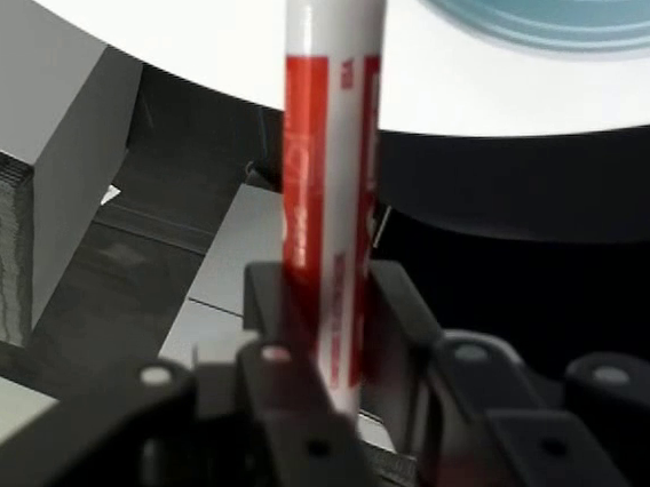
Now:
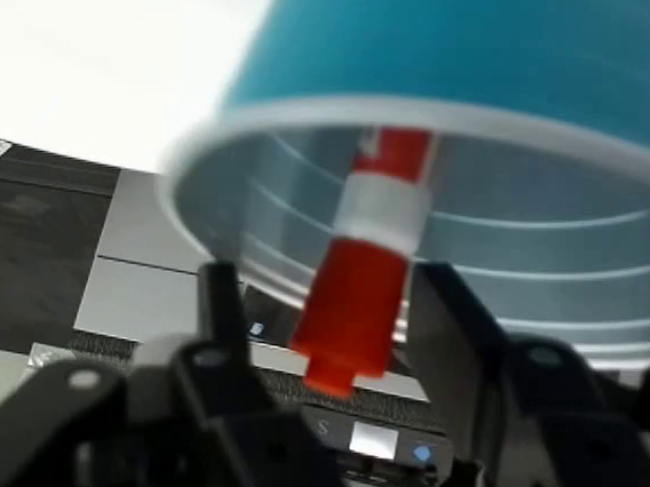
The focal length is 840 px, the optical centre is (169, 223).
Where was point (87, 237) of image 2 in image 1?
[174, 294]
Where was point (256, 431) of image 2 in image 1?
on the gripper
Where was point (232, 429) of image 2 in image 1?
on the gripper
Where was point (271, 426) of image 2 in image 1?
on the gripper
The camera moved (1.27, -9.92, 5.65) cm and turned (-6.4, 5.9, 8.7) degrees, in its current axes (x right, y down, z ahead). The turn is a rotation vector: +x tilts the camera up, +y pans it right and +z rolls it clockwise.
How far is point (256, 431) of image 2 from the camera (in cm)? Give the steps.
Same point in image 1: it moves with the camera, so can't triangulate
Depth by eye ≈ 10.0 cm
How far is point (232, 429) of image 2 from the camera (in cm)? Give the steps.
Same point in image 1: it moves with the camera, so can't triangulate
Depth by eye ≈ 10.0 cm
